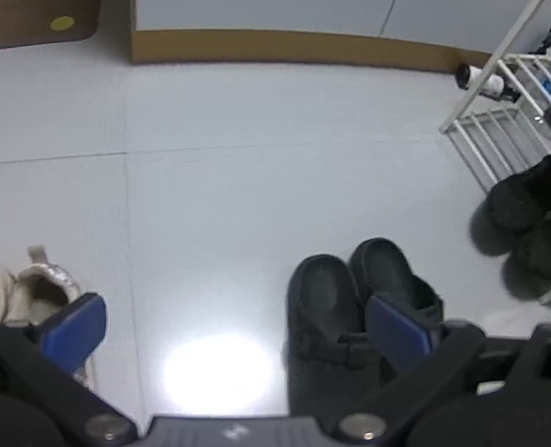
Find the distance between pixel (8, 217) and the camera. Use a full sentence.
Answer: The estimated depth of pixel (8, 217) from the camera is 57.0 cm.
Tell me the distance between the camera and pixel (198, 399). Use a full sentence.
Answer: From the look of it, pixel (198, 399) is 51.9 cm from the camera.
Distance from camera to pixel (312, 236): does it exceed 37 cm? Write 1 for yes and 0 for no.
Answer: 1
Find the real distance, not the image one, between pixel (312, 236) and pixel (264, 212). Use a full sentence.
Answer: The actual distance between pixel (312, 236) and pixel (264, 212) is close to 8.4 cm.
